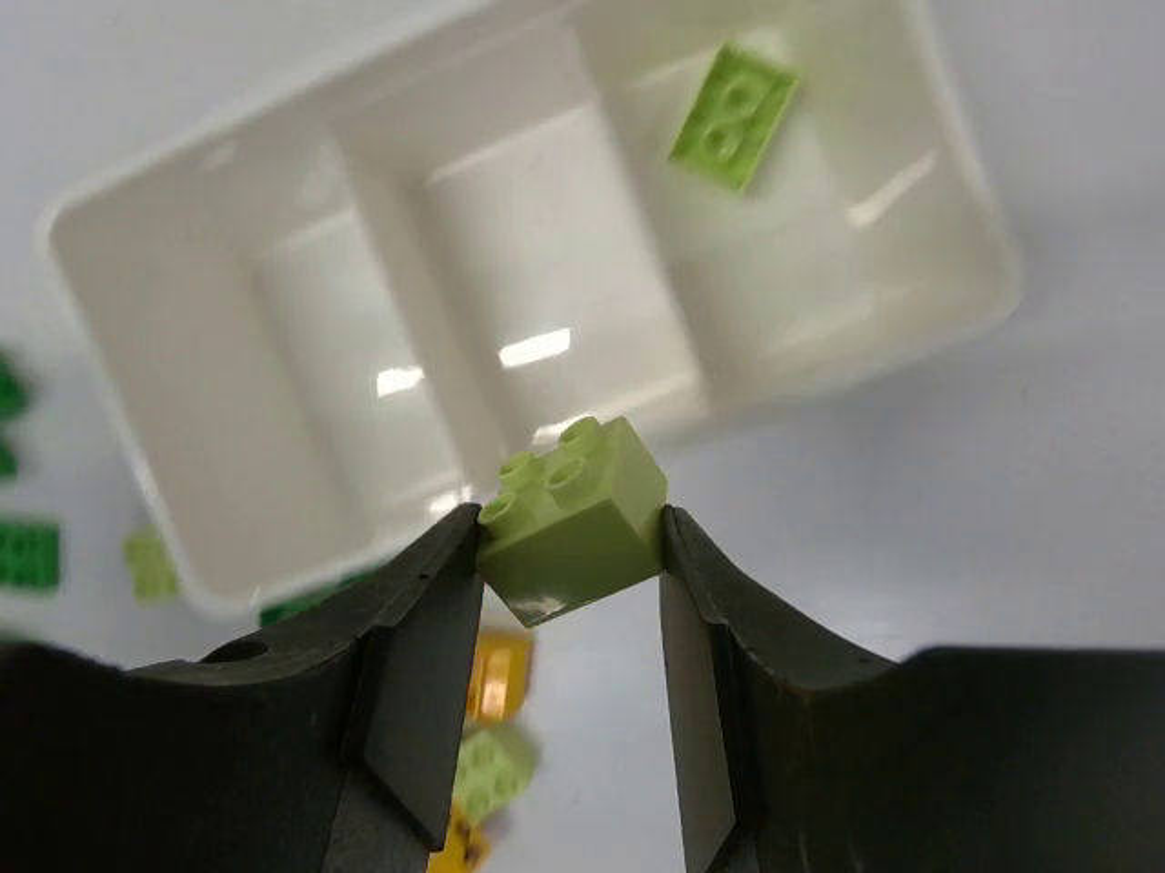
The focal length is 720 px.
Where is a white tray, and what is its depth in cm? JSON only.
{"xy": [357, 295], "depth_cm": 30.5}
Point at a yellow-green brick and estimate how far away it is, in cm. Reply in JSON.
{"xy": [572, 522], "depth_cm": 12.9}
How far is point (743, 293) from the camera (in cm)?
28.6
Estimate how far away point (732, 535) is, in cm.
30.2
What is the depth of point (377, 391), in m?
0.31
